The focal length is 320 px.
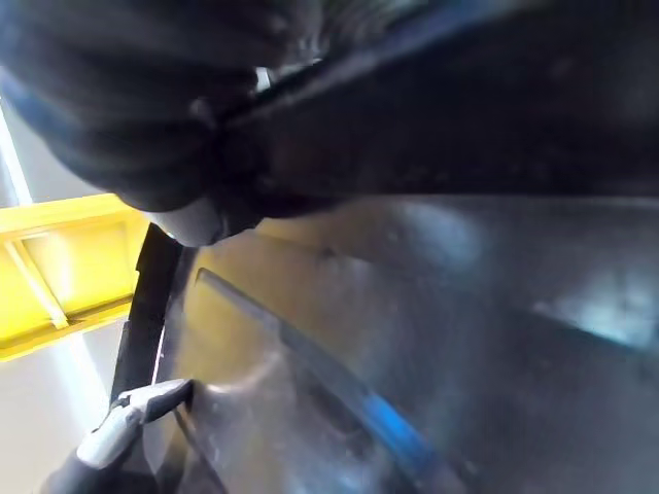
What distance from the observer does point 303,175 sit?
0.265ft

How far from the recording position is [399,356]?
0.071 m

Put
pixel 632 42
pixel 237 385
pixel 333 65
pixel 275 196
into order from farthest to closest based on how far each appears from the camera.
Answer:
pixel 237 385 > pixel 275 196 > pixel 333 65 > pixel 632 42

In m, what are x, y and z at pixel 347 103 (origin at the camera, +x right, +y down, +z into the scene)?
(0.007, -0.032, 0.065)

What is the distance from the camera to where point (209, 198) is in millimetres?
84

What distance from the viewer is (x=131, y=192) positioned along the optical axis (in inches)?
2.80

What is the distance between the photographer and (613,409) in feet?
0.146

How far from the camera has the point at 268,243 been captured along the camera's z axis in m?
0.104

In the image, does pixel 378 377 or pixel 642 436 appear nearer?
pixel 642 436

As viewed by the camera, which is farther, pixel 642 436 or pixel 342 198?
pixel 342 198

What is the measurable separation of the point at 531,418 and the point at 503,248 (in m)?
0.028

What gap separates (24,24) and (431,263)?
79 mm

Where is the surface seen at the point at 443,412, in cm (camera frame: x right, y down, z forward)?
(2.7, 3.1, 6.9)

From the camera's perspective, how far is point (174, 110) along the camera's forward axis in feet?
0.204

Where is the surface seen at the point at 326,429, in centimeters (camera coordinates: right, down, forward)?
(0.5, 5.9, 11.5)

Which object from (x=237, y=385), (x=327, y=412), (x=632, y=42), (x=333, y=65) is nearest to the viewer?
(x=632, y=42)

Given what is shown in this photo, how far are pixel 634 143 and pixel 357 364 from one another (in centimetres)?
6.7

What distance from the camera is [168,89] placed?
55mm

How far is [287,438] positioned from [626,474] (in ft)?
0.345

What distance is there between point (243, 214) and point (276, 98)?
1.31 inches

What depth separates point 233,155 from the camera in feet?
0.268
